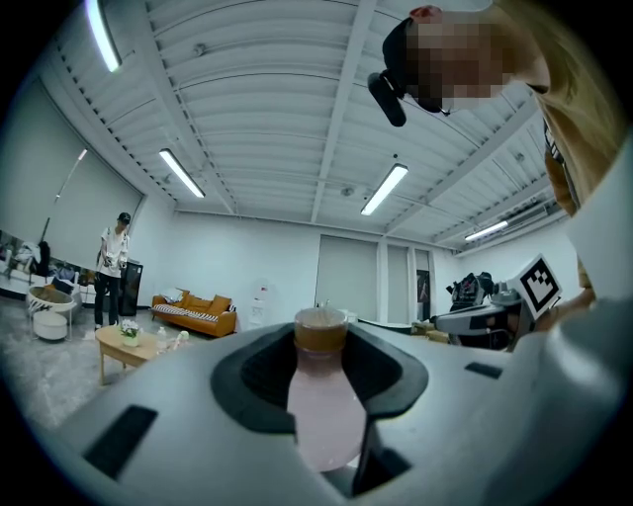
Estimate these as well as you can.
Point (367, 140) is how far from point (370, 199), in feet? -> 2.8 feet
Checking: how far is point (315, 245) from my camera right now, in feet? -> 10.9 feet
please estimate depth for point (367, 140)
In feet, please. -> 4.8 feet
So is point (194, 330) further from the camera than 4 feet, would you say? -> yes
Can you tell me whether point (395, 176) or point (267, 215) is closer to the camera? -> point (395, 176)
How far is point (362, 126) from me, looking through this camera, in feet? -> 4.3 feet
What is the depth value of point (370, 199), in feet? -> 7.0 feet
